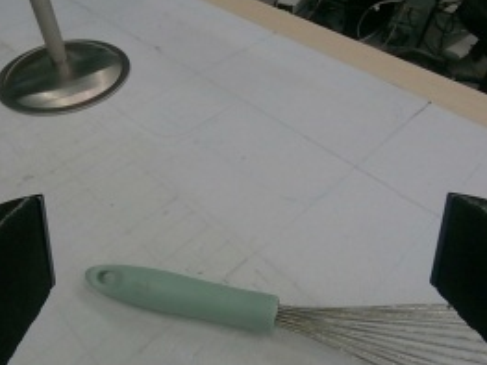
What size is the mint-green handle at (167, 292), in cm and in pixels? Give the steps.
Real size ≈ 12.2 cm
Endpoints: (86, 276), (275, 315)
Size in the image = √((275 - 86)² + (315 - 276)²) = 193 px
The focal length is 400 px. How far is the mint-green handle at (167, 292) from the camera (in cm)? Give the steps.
Depth = focal length · real size / size in the image = 400 · 12.2 / 193 = 25.3 cm
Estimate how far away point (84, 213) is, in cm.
31.4
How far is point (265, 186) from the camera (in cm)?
32.6
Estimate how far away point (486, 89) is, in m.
1.051
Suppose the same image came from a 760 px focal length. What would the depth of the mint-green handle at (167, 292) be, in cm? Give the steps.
Depth = focal length · real size / size in the image = 760 · 12.2 / 193 = 48.0 cm
